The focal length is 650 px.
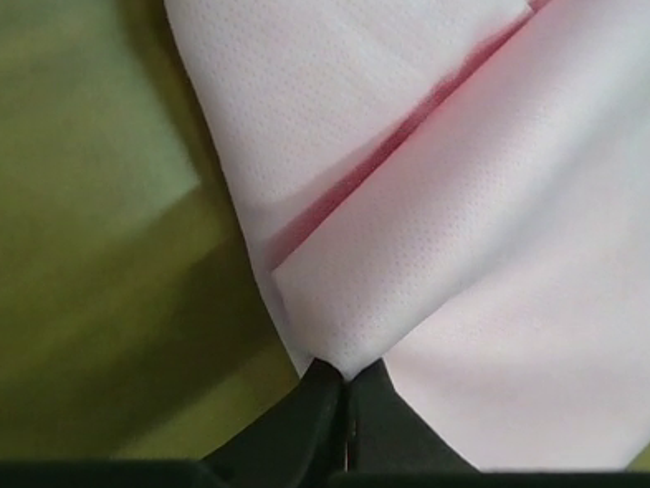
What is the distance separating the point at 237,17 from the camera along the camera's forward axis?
0.415 feet

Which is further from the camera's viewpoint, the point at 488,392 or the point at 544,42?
the point at 488,392

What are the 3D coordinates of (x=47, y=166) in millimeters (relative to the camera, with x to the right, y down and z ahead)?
(-50, -14, 121)

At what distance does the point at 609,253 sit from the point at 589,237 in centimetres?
1.4

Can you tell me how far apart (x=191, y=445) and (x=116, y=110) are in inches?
3.11

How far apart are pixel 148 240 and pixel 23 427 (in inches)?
1.74

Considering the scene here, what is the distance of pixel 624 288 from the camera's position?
214mm

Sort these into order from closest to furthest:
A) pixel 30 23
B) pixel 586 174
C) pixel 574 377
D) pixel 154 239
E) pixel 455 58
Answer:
pixel 30 23 → pixel 154 239 → pixel 455 58 → pixel 586 174 → pixel 574 377

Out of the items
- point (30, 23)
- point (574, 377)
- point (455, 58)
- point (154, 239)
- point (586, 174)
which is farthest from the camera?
point (574, 377)

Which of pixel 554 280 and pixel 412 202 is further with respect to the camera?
pixel 554 280

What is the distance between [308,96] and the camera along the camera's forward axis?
14.0 centimetres

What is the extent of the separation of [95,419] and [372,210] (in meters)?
0.074

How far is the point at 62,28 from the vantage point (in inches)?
4.57

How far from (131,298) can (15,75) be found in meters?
0.047

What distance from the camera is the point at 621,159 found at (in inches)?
7.66

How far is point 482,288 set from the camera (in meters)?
0.175

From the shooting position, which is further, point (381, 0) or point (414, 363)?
point (414, 363)

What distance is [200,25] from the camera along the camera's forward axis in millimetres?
123

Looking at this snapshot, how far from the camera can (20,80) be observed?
11.5 cm

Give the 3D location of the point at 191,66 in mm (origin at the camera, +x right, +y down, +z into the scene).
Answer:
(-25, -33, 126)

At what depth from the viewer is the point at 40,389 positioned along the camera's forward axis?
13.1 cm

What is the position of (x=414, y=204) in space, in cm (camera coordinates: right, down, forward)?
(2.0, -0.9, 14.2)

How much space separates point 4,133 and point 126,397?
6.0 centimetres
